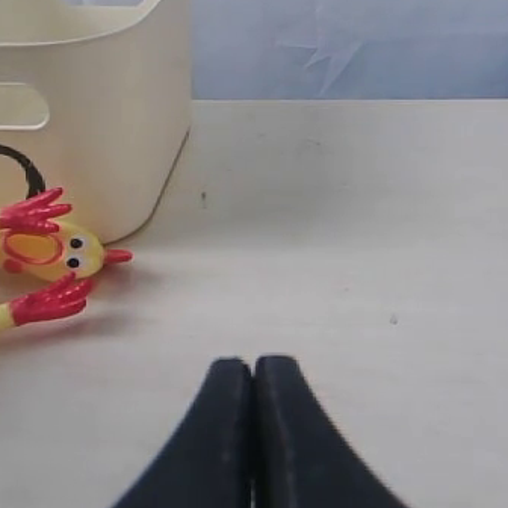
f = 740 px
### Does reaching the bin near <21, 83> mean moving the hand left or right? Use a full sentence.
With respect to the fingers, the bin near <21, 83> is located on the left.

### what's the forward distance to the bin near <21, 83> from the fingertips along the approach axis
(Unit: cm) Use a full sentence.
In the pointing direction, the distance still to close between the jaws and the bin near <21, 83> is 32.3 cm.

